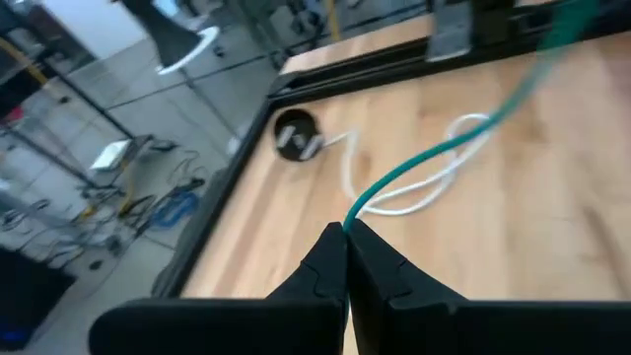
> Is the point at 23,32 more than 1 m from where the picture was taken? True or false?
True
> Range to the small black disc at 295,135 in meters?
Approximately 0.43 m
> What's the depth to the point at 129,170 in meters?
Approximately 2.56 m
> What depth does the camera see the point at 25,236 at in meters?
Approximately 2.05 m
